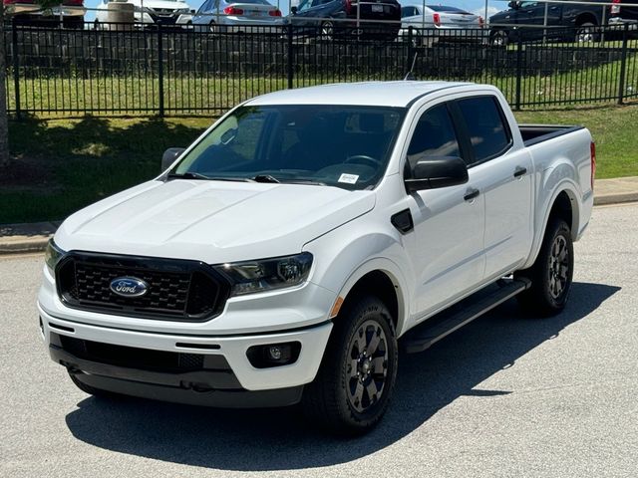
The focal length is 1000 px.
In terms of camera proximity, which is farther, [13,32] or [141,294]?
[13,32]

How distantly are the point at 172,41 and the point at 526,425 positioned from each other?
14.6 m

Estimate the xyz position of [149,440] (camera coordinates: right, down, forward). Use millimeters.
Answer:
(-931, 1105, 5477)

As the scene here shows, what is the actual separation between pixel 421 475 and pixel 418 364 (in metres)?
1.96

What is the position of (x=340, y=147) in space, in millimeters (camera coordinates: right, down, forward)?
(133, -565, 6195)

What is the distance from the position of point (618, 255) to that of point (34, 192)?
777cm

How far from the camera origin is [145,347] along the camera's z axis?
4.95 meters

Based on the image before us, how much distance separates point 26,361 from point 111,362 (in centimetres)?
207

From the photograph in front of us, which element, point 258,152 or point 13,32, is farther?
point 13,32

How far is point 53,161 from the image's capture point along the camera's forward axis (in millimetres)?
15312

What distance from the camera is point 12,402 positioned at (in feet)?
20.1

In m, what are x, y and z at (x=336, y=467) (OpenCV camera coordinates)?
(0.09, 1.15, 5.04)

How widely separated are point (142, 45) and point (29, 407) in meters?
13.5

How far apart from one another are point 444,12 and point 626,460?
26.2 metres

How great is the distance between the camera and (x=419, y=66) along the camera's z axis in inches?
854

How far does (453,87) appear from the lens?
7004mm

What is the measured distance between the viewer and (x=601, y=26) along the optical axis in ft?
71.2

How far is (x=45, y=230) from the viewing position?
11.6 m

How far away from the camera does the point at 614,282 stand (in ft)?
30.2

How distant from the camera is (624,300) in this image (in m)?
8.55

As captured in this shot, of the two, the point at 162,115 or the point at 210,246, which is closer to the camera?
the point at 210,246

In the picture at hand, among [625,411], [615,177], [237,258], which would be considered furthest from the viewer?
[615,177]

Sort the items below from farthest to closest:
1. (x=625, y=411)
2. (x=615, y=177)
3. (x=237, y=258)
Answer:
(x=615, y=177) → (x=625, y=411) → (x=237, y=258)
